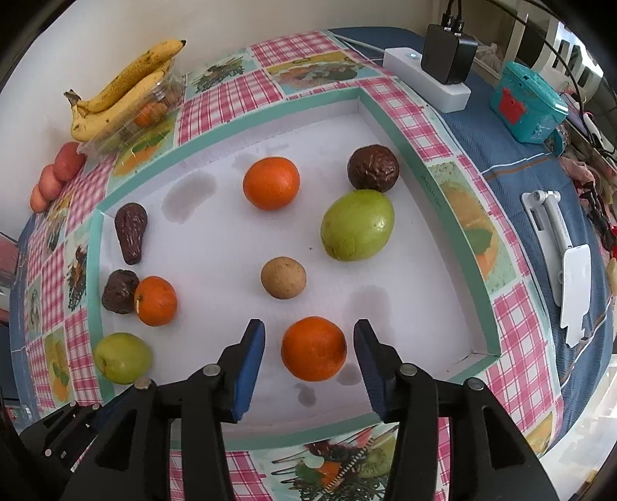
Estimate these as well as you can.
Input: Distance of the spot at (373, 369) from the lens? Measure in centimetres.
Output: Its depth is about 8.1 cm.
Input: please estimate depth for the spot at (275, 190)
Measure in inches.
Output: Somewhere near 5.6 in.
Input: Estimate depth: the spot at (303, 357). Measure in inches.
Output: Roughly 4.5 in.
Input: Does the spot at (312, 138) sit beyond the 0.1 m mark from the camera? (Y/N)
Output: Y
